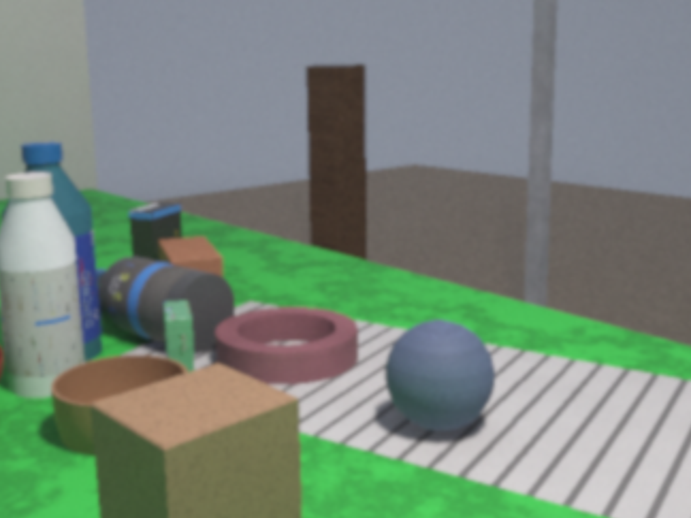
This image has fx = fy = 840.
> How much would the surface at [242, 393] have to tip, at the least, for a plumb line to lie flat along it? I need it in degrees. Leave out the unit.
90
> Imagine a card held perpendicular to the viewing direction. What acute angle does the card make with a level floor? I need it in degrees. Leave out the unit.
76
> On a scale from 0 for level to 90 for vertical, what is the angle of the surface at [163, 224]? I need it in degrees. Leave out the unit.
90
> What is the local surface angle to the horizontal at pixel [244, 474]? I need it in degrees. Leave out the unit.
90
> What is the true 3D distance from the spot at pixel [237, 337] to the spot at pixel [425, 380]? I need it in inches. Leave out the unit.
7
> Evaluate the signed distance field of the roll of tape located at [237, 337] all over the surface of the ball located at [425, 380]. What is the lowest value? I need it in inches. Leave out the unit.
3
